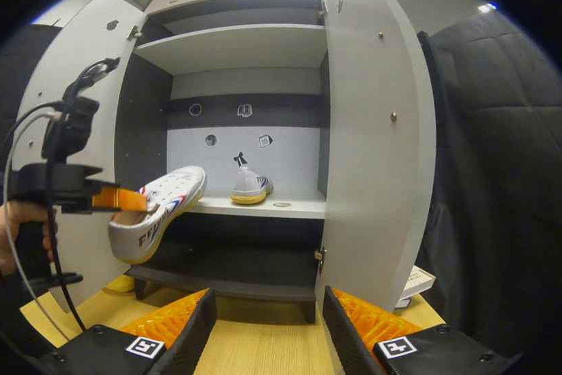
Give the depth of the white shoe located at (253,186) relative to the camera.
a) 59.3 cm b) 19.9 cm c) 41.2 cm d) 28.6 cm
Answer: c)
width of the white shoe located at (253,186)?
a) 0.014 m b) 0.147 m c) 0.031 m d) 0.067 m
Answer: d)
